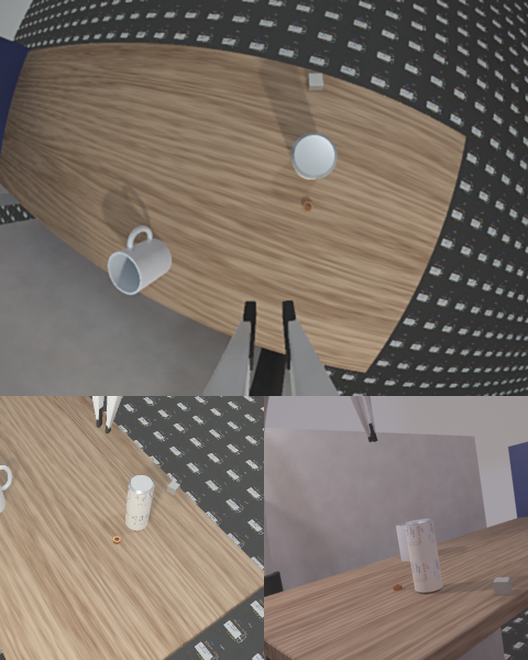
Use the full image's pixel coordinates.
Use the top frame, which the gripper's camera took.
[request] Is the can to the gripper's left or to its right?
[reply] Right
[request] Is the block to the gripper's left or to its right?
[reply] Right
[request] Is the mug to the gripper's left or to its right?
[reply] Left
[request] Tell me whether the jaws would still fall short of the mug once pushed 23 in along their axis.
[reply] No
